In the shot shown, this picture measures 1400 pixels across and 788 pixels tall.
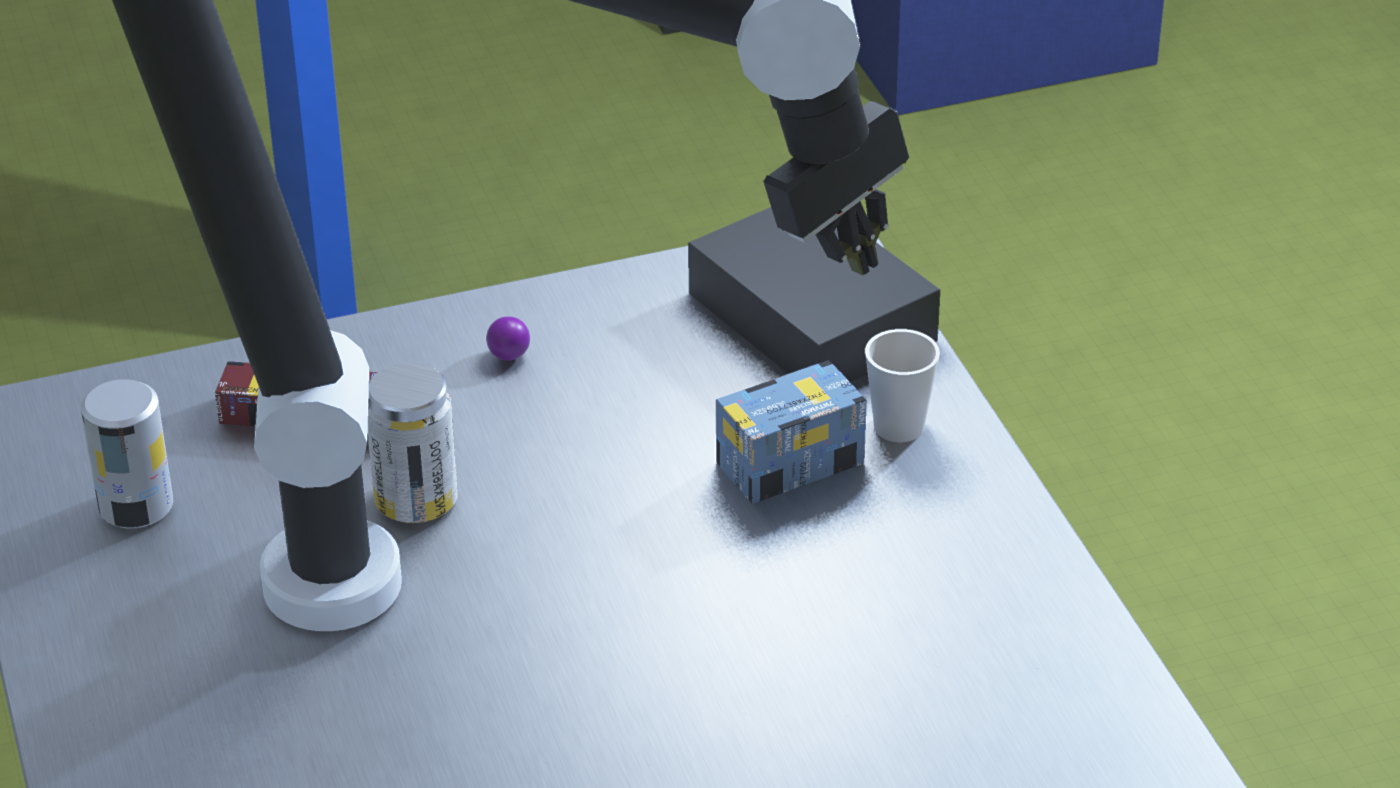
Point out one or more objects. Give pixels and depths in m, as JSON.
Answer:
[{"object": "cup", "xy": [901, 382], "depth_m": 2.644}, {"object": "box", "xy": [790, 431], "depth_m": 2.603}]

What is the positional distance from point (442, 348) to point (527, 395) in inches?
4.38

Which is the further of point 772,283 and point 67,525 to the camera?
point 772,283

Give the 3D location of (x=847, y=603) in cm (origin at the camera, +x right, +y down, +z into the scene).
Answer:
(12.6, 17.9, 252.9)

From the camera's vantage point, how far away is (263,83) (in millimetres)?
4766

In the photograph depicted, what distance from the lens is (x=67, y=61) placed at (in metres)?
4.822

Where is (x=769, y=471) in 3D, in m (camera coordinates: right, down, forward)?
(0.061, 0.069, 2.618)

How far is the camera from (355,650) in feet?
8.160

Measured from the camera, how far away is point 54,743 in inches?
94.64

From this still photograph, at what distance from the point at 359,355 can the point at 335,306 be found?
5.729 feet

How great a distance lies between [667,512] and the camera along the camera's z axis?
8.608 ft

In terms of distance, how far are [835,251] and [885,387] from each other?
34.1cm

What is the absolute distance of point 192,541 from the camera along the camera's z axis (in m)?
2.598

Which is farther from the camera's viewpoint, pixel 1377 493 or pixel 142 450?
pixel 1377 493

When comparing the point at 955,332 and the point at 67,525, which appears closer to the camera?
the point at 67,525

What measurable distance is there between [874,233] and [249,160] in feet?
1.627

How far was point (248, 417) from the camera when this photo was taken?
106.93 inches

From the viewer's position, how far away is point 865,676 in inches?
96.79
